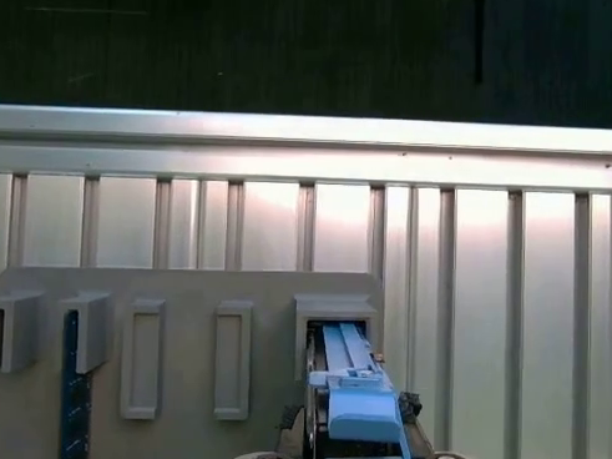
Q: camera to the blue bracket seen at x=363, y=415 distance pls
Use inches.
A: 4.9 in
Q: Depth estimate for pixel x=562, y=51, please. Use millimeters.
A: 1102 mm
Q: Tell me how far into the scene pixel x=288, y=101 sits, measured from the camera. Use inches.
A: 42.6 in
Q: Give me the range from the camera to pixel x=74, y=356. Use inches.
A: 9.7 in
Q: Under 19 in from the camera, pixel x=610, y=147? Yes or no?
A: yes
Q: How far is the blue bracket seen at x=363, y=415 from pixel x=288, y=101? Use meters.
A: 1.015 m
